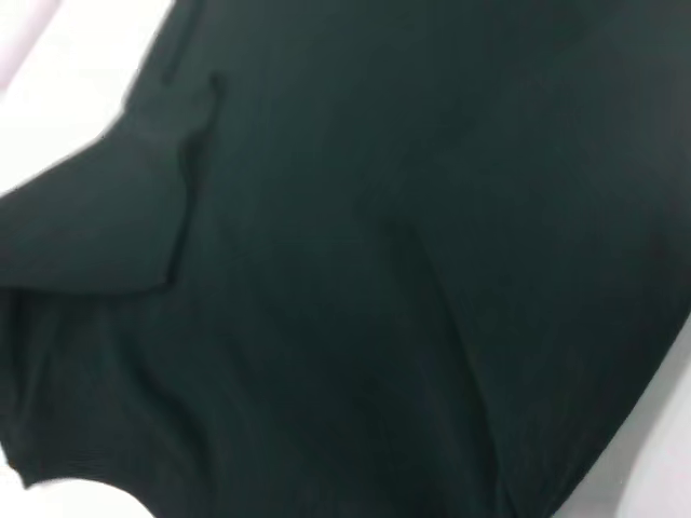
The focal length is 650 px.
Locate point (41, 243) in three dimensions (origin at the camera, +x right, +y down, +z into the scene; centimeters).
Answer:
(-23.5, -1.3, 50.1)

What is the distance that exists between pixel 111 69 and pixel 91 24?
0.118 meters

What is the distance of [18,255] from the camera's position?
0.505m

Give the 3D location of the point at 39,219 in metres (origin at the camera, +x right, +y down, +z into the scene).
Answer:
(-0.243, -0.032, 0.513)

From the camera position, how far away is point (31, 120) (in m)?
0.641

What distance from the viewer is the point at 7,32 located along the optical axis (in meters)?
0.782

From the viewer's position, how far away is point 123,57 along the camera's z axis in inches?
22.87

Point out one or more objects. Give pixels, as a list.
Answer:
- black shirt (411,270)

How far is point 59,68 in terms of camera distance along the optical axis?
66.0 cm

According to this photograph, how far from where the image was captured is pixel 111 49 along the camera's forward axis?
0.602 meters

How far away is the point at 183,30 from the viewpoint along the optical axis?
0.537 metres

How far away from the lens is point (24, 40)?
0.794 meters
